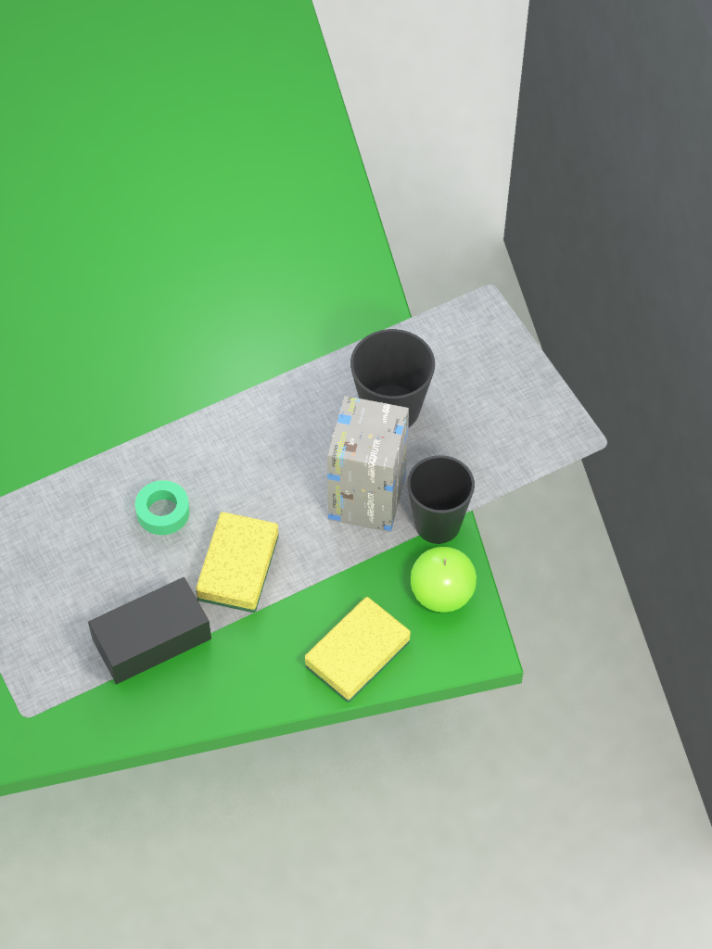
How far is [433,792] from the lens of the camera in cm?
265.6

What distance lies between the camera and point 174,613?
6.317 feet

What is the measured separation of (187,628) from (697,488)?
30.37 inches

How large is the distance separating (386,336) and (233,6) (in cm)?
61.0

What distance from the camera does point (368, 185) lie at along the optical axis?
2.276 meters

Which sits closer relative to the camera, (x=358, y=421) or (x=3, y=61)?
(x=358, y=421)

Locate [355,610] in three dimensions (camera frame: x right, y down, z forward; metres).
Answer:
(0.000, 0.138, 1.948)

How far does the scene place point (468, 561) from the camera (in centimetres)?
194.9

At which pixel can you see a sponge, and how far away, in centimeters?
(237, 562), 197.6 centimeters

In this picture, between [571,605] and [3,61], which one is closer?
[3,61]

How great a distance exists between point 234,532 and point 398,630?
0.204 metres

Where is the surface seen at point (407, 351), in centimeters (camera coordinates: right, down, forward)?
(5.6, -13.3, 207.4)

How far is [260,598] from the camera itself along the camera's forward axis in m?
1.982

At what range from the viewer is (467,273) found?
313.4 cm

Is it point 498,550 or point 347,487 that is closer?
point 347,487

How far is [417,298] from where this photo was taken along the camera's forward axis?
3.107 meters

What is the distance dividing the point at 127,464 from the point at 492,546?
92.2 cm

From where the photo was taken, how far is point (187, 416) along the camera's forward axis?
6.893 feet
